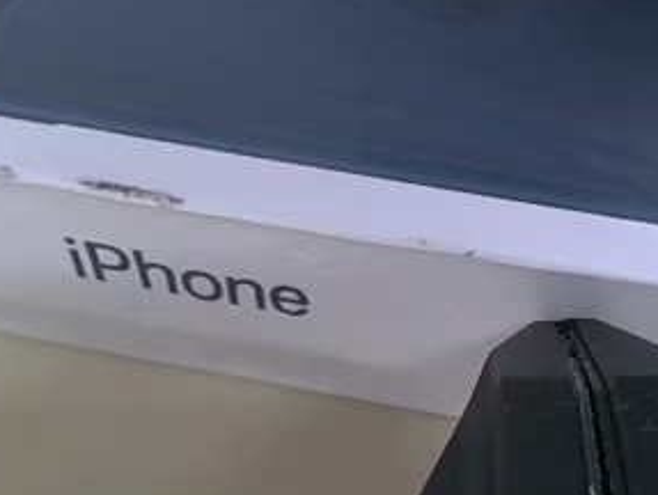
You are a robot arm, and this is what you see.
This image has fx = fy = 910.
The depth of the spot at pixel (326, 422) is 4.9 inches.
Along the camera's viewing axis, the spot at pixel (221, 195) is 3.8 inches out.
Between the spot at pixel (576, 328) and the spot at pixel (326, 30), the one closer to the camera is the spot at pixel (576, 328).
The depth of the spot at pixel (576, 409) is 2.8 inches.
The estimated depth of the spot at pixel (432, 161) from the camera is 3.9 inches.
